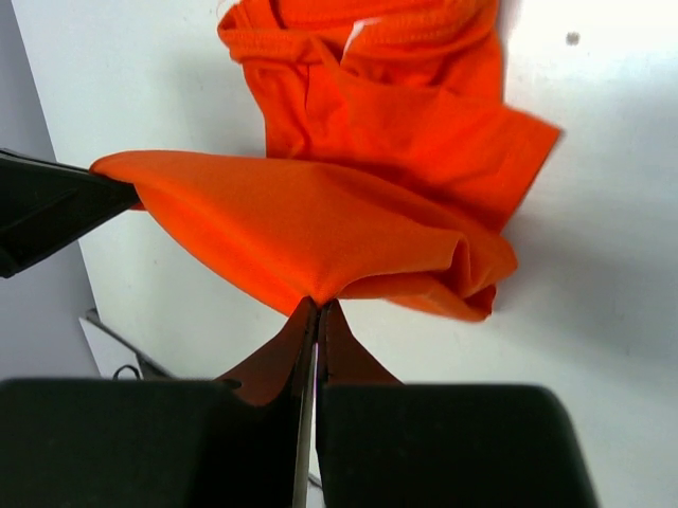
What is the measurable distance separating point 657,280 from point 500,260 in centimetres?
8.2

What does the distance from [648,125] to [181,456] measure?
9.94 inches

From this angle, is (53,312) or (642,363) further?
(53,312)

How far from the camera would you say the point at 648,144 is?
0.206m

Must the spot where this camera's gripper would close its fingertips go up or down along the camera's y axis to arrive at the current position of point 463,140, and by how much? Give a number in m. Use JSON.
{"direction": "up", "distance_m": 0.089}

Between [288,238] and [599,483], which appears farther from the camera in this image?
[599,483]

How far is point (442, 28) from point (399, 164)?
8.5 centimetres

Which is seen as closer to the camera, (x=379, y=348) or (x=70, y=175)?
(x=70, y=175)

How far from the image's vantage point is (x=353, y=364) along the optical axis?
0.085 m

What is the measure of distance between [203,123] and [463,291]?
305 mm

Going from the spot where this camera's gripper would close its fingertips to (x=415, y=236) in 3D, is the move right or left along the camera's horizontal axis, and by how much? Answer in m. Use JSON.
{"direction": "right", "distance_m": 0.042}

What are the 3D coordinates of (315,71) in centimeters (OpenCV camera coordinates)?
(-1.7, -13.5, 29.5)

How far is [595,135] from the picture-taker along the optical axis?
0.715 ft

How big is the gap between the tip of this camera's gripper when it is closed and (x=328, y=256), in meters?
0.020

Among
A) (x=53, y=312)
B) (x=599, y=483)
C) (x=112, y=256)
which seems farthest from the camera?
(x=53, y=312)

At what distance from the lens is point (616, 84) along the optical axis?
0.205 metres

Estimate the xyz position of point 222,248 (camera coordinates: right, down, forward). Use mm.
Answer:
(-58, -6, 206)

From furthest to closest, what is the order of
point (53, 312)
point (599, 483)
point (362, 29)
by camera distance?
point (53, 312), point (599, 483), point (362, 29)

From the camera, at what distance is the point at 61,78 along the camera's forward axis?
1.807 feet

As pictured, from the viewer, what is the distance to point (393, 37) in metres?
0.241

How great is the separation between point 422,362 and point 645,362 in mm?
154

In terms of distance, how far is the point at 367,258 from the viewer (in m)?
0.162

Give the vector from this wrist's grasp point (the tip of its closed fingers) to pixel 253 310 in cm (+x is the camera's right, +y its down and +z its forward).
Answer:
(-8.9, 4.0, 31.4)

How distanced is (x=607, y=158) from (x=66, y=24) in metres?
0.595

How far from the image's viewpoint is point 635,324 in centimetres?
23.7

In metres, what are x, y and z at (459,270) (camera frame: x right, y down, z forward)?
(0.065, 0.005, 0.226)

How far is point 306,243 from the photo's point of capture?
165mm
